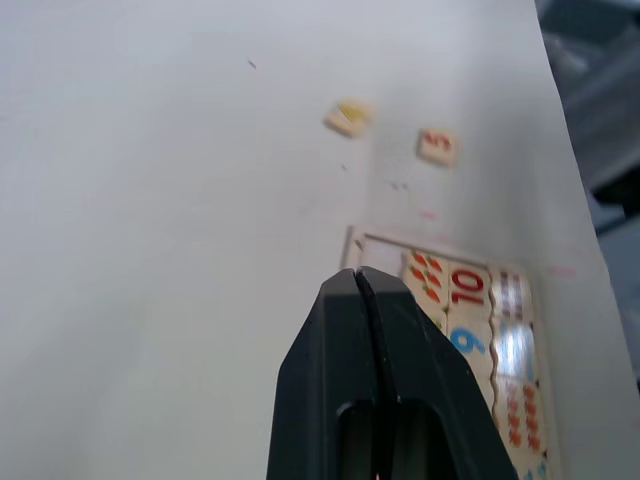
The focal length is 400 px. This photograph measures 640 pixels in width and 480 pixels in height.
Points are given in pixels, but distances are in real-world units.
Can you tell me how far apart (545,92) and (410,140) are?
184 millimetres

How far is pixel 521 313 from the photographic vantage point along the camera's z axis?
24.4 cm

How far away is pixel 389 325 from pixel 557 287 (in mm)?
246

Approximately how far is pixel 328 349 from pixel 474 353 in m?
0.187

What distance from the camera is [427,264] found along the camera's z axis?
0.251 m

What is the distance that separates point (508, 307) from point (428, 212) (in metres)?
0.082

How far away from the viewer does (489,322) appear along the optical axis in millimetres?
238

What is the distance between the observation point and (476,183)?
305 millimetres

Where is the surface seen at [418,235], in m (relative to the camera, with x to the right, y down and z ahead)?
(0.067, -0.002, 0.268)

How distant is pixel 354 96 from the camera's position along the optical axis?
13.22 inches

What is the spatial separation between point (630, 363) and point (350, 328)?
0.264 meters

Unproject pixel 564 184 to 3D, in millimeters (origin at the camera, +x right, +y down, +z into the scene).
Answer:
(203, -45, 323)

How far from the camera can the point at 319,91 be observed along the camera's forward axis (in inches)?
13.09

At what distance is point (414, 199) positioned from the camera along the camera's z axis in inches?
11.24

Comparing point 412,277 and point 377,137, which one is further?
point 377,137

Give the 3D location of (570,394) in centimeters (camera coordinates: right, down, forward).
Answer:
(14.5, 9.0, 22.4)

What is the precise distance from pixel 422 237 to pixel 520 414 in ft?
0.389

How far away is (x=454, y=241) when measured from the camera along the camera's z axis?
0.890 ft

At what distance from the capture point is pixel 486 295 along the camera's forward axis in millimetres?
247

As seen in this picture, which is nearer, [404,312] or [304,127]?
[404,312]

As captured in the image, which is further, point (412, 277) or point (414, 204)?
point (414, 204)

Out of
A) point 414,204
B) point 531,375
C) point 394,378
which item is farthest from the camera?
point 414,204

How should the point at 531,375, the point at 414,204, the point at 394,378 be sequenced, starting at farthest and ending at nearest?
the point at 414,204 > the point at 531,375 > the point at 394,378
